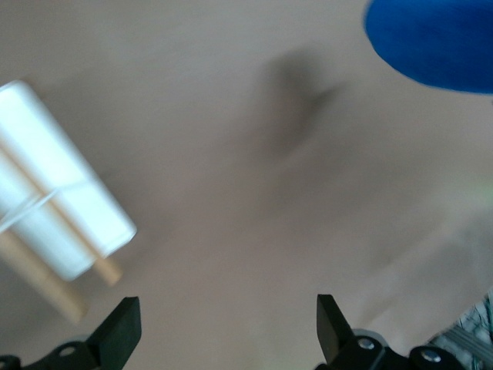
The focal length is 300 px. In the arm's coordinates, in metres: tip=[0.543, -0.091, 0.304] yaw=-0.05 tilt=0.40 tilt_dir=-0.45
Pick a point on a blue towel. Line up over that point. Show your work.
Blue towel: pixel (437, 42)
Where the gripper would land: (165, 185)
Error right in the image ≈ 0.261 m
Error up in the image ≈ 0.169 m
Image right, in the arm's axes = (cos(yaw), sin(yaw)) = (cos(-0.05), sin(-0.05)) = (0.999, -0.050)
Image up, in the arm's axes = (-sin(yaw), cos(yaw)) = (0.050, 0.999)
Move = error right · image right + error up · image up = 0.261 · (0.999, -0.050) + 0.169 · (0.050, 0.999) = (0.269, 0.156) m
New position = tip + move = (0.543, -0.091) + (0.269, 0.156) = (0.812, 0.065) m
Distance to move = √(0.269² + 0.156²) = 0.311 m
Lined up already (within 0.02 m)? 0.311 ≥ 0.02, so no
